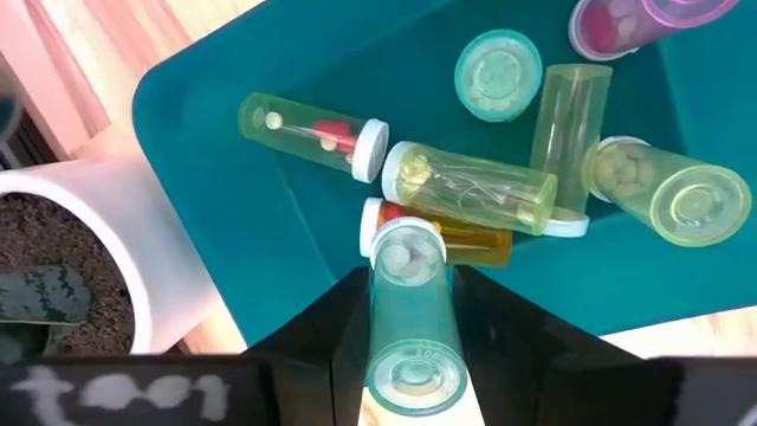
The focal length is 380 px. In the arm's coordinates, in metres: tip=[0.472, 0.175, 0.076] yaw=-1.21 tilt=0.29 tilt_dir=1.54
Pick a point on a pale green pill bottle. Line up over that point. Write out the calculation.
Pale green pill bottle: at (408, 312)
Spot straight below the gripper: (417, 283)
Offset right in the image ≈ 0.002 m
Offset up in the image ≈ 0.002 m
Image right, in the arm's axes = (cos(yaw), sin(yaw)) = (cos(-1.21), sin(-1.21)) = (0.353, -0.936)
Image up, in the arm's axes = (-sin(yaw), cos(yaw)) = (0.936, 0.353)
Move = offset right · image right + offset up · image up = 0.002 · (0.353, -0.936) + 0.002 · (0.936, 0.353) = (0.003, -0.001) m
Goal = tip + move = (0.472, 0.175) + (0.003, -0.001) = (0.475, 0.174) m
Distance to move = √(0.003² + (-0.001)²) = 0.003 m
Lined up to begin with (within 0.02 m)? 0.003 < 0.02, so yes
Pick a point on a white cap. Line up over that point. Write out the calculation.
White cap: at (370, 150)
Spot straight below the gripper: (417, 283)
Offset right in the image ≈ -0.028 m
Offset up in the image ≈ 0.034 m
Image right, in the arm's axes = (cos(yaw), sin(yaw)) = (cos(-1.21), sin(-1.21)) = (0.353, -0.936)
Image up, in the arm's axes = (-sin(yaw), cos(yaw)) = (0.936, 0.353)
Move = offset right · image right + offset up · image up = -0.028 · (0.353, -0.936) + 0.034 · (0.936, 0.353) = (0.022, 0.038) m
Goal = tip + move = (0.472, 0.175) + (0.022, 0.038) = (0.494, 0.213) m
Distance to move = √(0.022² + 0.038²) = 0.044 m
Lined up to begin with (within 0.02 m)? 0.044 ≥ 0.02, so no
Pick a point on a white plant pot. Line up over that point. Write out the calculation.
White plant pot: at (71, 253)
Spot straight below the gripper: (417, 283)
Offset right in the image ≈ -0.135 m
Offset up in the image ≈ -0.004 m
Image right, in the arm's axes = (cos(yaw), sin(yaw)) = (cos(-1.21), sin(-1.21)) = (0.353, -0.936)
Image up, in the arm's axes = (-sin(yaw), cos(yaw)) = (0.936, 0.353)
Move = offset right · image right + offset up · image up = -0.135 · (0.353, -0.936) + (-0.004) · (0.936, 0.353) = (-0.051, 0.125) m
Goal = tip + move = (0.472, 0.175) + (-0.051, 0.125) = (0.421, 0.300) m
Distance to move = √((-0.051)² + 0.125²) = 0.135 m
Lined up to begin with (within 0.02 m)? 0.135 ≥ 0.02, so no
